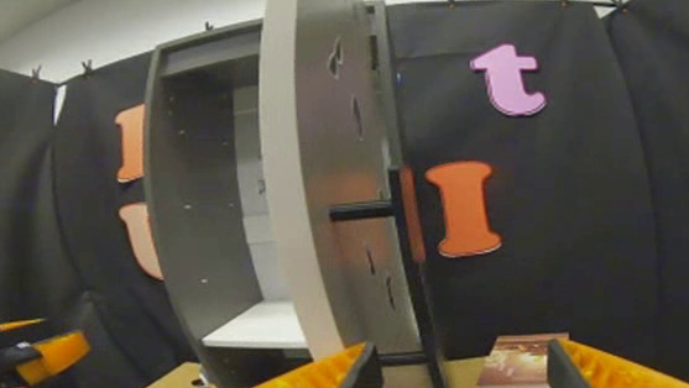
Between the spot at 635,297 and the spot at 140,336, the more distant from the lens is the spot at 140,336.
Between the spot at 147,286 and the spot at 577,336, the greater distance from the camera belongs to the spot at 147,286.
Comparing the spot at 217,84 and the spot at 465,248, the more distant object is the spot at 465,248.
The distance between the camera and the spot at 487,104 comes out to 1084 mm.
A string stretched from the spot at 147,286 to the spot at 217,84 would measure 805 mm.
